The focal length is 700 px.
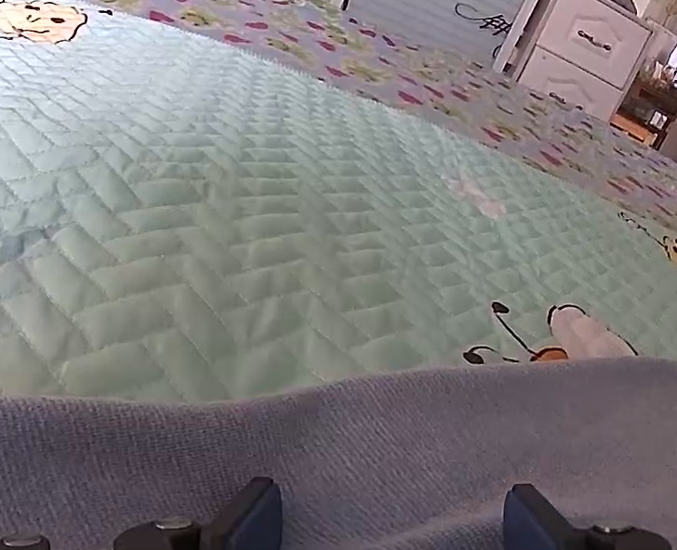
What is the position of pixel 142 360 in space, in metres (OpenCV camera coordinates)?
(-0.051, 0.021, 0.172)

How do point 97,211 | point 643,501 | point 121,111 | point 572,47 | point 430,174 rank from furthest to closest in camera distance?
point 572,47
point 430,174
point 121,111
point 97,211
point 643,501

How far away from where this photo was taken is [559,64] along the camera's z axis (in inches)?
83.31

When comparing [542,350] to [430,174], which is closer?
[542,350]

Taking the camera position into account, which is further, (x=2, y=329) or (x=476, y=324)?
(x=476, y=324)

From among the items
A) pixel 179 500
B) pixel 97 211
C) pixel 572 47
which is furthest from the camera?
pixel 572 47

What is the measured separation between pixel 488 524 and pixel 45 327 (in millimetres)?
120

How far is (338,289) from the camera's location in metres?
0.247

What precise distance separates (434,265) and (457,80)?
2.330 ft

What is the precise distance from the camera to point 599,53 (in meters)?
2.107

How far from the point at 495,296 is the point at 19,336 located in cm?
20.8

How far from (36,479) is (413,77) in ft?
2.452

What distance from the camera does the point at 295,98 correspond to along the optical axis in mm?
480

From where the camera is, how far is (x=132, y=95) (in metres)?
0.352

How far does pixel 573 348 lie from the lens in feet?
0.948

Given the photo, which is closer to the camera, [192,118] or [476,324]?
[476,324]

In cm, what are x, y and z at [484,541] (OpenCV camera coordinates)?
(3.2, 5.9, 14.2)

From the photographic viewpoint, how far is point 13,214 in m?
0.206

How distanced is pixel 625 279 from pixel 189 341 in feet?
1.073

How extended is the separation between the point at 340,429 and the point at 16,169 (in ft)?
0.514

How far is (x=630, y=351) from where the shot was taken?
0.316 meters

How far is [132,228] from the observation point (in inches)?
9.02

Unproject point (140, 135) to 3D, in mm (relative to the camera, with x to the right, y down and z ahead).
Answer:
(-90, -64, 303)
